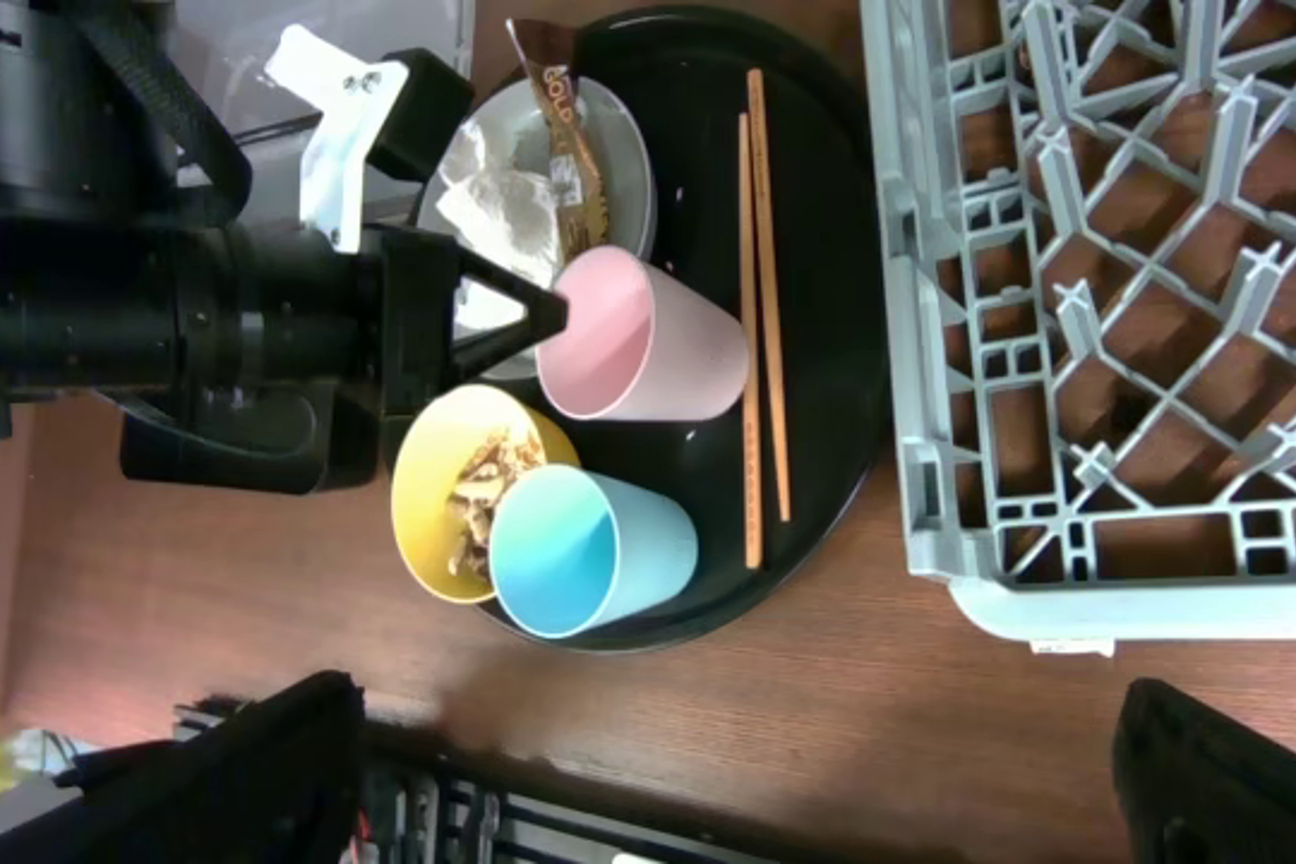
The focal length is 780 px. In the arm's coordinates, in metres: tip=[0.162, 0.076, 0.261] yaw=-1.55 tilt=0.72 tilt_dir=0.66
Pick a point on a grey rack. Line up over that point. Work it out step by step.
Grey rack: at (1016, 212)
Going straight down, the gripper lands at: (1020, 590)
Gap right in the image ~ 0.001 m
Gap up in the image ~ 0.164 m
Image right, in the arm's axes = (cos(yaw), sin(yaw)) = (cos(-1.55), sin(-1.55)) = (0.021, -1.000)
Image up, in the arm's axes = (-sin(yaw), cos(yaw)) = (1.000, 0.021)
Move = gap right * image right + gap up * image up = 0.001 * (0.021, -1.000) + 0.164 * (1.000, 0.021) = (0.164, 0.002) m
Goal = tip + move = (0.162, 0.076) + (0.164, 0.002) = (0.326, 0.078) m
Distance to move = sqrt(0.164**2 + 0.002**2) = 0.164 m
Already lined up (within 0.02 m)? 0.164 >= 0.02, so no
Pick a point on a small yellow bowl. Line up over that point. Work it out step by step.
Small yellow bowl: at (450, 430)
Going straight down, the gripper lands at: (1020, 590)
Gap right in the image ~ -0.315 m
Gap up in the image ~ 0.080 m
Image right, in the arm's axes = (cos(yaw), sin(yaw)) = (cos(-1.55), sin(-1.55)) = (0.021, -1.000)
Image up, in the arm's axes = (-sin(yaw), cos(yaw)) = (1.000, 0.021)
Move = gap right * image right + gap up * image up = -0.315 * (0.021, -1.000) + 0.080 * (1.000, 0.021) = (0.073, 0.317) m
Goal = tip + move = (0.162, 0.076) + (0.073, 0.317) = (0.235, 0.393) m
Distance to move = sqrt(0.073**2 + 0.317**2) = 0.325 m
Already lined up (within 0.02 m)? 0.325 >= 0.02, so no
